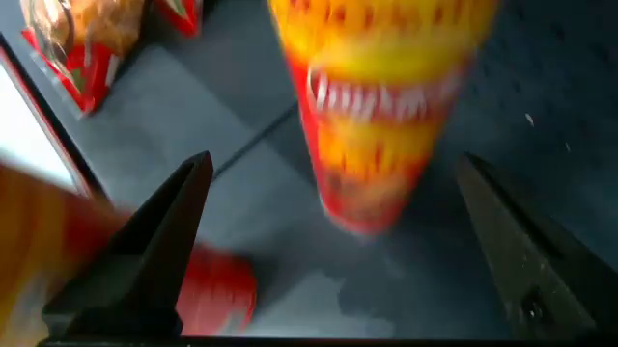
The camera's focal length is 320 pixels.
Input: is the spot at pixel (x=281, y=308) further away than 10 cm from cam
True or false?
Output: true
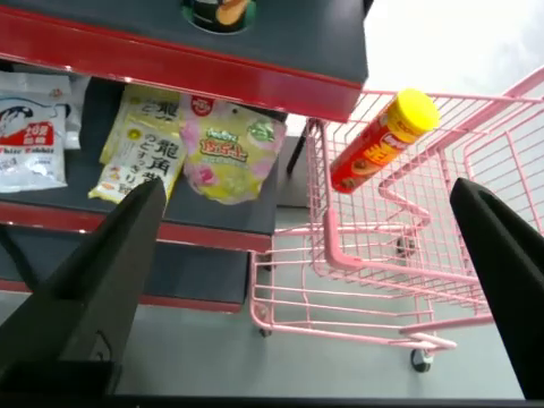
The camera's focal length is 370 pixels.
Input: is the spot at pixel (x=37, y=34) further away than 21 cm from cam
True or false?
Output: true
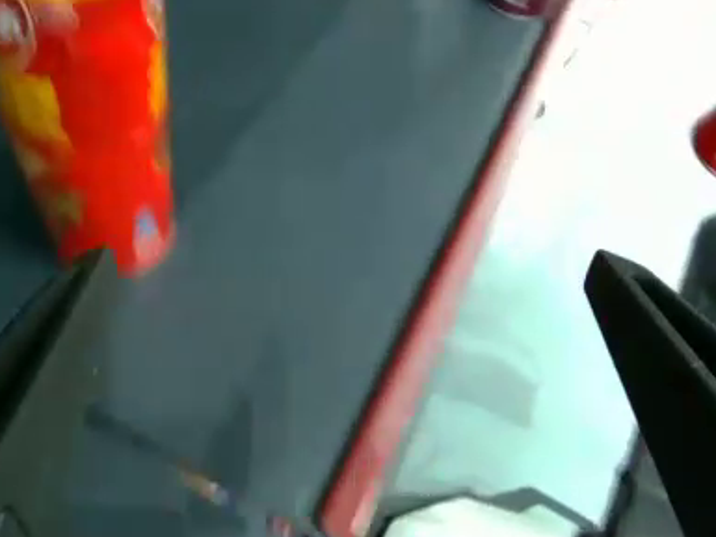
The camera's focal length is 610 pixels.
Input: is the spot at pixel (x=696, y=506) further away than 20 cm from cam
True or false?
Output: false
